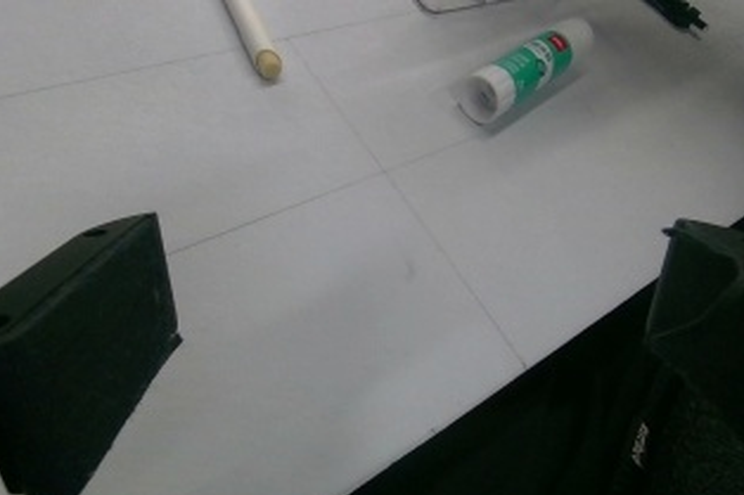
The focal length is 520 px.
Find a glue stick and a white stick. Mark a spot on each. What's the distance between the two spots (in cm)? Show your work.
Glue stick: at (534, 65), depth ≈ 26.4 cm
White stick: at (266, 62), depth ≈ 23.7 cm
Difference across the image ≈ 13.3 cm
Depth difference = 26.4 - 23.7 = 2.7 cm
Distance = sqrt(difference across the image^2 + depth difference^2) = sqrt(13.3^2 + 2.7^2) = 13.6 cm
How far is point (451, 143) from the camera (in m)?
0.257
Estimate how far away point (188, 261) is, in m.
0.193
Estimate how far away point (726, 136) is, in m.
0.324
